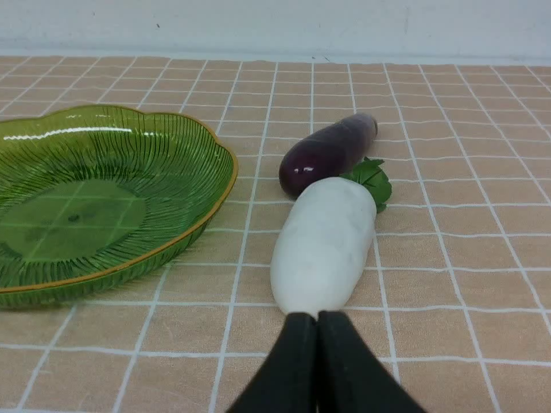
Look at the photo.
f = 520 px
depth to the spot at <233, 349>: 0.285 m
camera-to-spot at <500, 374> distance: 0.269 m
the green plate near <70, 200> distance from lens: 0.409 m
